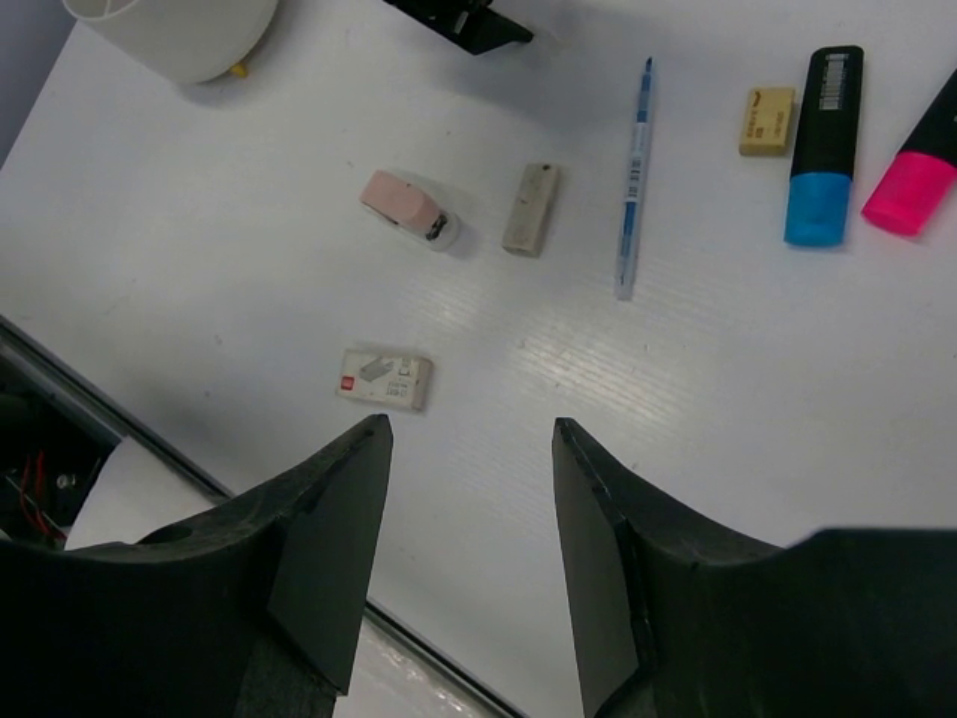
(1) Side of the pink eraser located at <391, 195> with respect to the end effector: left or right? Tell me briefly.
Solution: The answer is left.
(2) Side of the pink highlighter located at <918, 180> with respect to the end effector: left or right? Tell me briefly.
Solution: The answer is right.
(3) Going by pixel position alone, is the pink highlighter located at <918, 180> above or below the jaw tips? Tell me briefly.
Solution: The pink highlighter located at <918, 180> appears above the jaw tips in the picture.
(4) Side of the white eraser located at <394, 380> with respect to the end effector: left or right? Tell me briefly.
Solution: The answer is left.
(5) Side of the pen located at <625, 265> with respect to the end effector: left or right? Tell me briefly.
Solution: The answer is right.
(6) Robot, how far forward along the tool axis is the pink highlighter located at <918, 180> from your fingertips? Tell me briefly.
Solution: Looks like 15.0cm.
